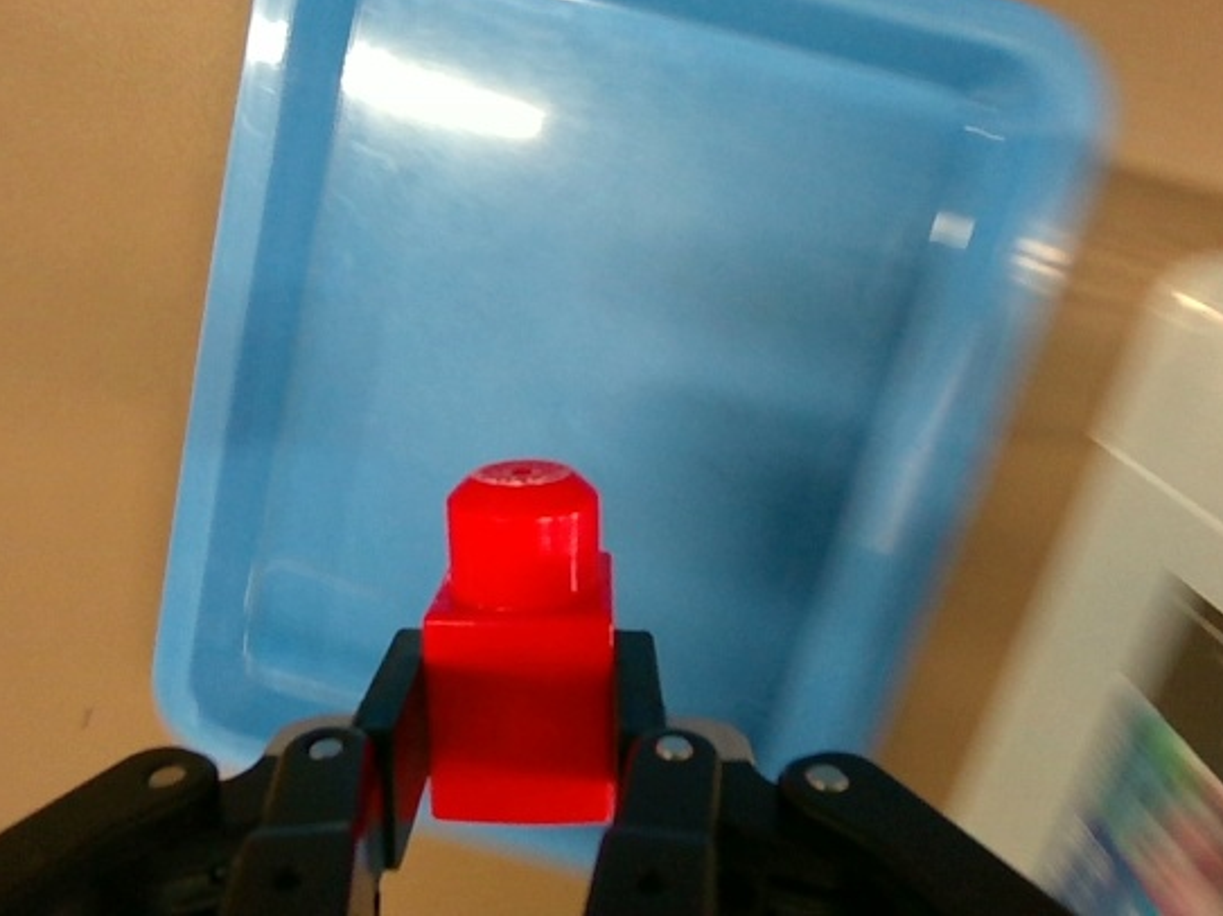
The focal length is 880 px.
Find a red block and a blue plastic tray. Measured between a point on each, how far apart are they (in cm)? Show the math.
Red block: at (520, 682), depth ≈ 13.8 cm
Blue plastic tray: at (298, 127), depth ≈ 29.5 cm
Difference across the image ≈ 15.9 cm
Depth difference = 29.5 - 13.8 = 15.7 cm
Distance = √(difference across the image² + depth difference²) = √(15.9² + 15.7²) = 22.3 cm
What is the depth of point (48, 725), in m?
0.37
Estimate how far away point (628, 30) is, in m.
0.29
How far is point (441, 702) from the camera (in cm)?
13.9
